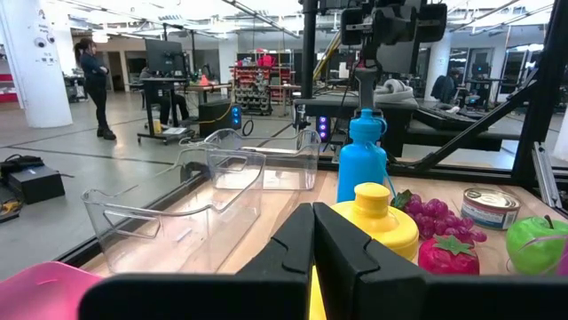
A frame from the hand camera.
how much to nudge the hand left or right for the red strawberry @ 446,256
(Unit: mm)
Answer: right 166 mm
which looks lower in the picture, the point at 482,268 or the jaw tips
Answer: the point at 482,268
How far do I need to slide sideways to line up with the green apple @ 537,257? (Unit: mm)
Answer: right 290 mm
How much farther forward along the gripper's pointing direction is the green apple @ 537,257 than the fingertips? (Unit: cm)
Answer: 18.6 cm
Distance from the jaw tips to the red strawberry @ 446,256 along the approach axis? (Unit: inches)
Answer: 6.5 in
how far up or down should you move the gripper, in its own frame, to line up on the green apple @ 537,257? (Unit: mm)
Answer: down 167 mm
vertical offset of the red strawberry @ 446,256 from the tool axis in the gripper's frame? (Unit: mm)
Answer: down 149 mm
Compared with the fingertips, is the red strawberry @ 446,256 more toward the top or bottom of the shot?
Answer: bottom
